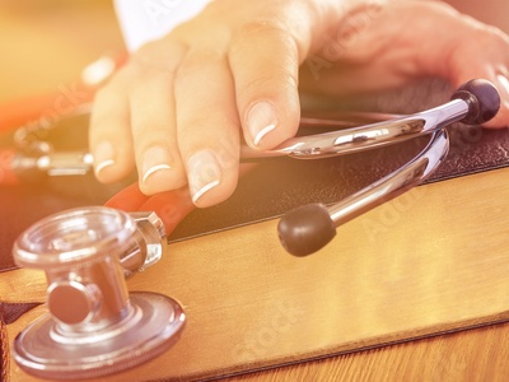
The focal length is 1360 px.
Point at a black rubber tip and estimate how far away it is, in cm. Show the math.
Pixel: (306, 229)
Endpoints: (280, 241), (330, 218)
Apparent span = √((330 − 280)² + (241 − 218)²) = 55 px
Real span ≈ 1.5 cm
Depth = focal length × real span ÷ apparent span = 1360 × 1.5 ÷ 55 = 37.1 cm
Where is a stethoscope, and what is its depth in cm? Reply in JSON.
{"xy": [33, 154], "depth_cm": 53.6}
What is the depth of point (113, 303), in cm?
38.0
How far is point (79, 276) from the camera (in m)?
0.38
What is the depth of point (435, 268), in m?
0.42
